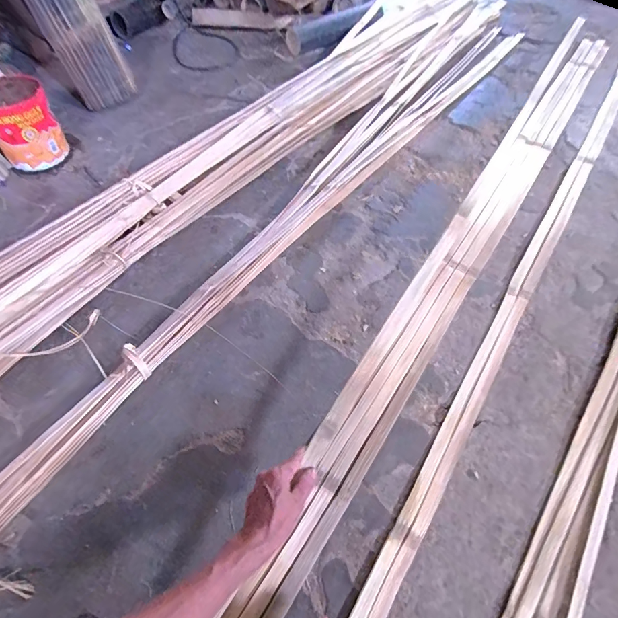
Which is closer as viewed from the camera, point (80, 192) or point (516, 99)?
point (80, 192)

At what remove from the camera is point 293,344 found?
0.733 m

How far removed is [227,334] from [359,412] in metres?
0.279

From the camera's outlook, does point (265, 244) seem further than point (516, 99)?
No

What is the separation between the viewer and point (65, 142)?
100.1 centimetres

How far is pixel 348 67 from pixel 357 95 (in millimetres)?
96

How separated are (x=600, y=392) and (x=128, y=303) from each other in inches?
34.00

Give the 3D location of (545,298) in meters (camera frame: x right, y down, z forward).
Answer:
(0.466, -0.015, 0.831)

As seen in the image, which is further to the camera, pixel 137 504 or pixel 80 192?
pixel 80 192

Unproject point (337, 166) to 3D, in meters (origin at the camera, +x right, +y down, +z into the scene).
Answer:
(0.064, -0.339, 0.997)

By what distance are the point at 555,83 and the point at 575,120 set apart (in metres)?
0.186

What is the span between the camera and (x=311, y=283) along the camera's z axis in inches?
32.53

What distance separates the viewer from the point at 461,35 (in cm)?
142.1

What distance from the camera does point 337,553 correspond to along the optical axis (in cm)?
52.8

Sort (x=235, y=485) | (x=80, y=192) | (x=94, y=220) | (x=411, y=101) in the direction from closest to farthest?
(x=235, y=485) < (x=94, y=220) < (x=80, y=192) < (x=411, y=101)

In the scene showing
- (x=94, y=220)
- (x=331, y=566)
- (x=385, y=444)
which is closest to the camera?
(x=331, y=566)

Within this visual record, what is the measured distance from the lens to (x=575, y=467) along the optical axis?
621 millimetres

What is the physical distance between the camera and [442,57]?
53.06 inches

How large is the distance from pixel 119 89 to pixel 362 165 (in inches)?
28.52

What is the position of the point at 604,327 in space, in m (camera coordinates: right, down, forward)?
(0.556, 0.040, 0.798)

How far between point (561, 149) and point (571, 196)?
182 mm

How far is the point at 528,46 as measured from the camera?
4.752ft

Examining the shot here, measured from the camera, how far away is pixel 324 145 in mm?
1091
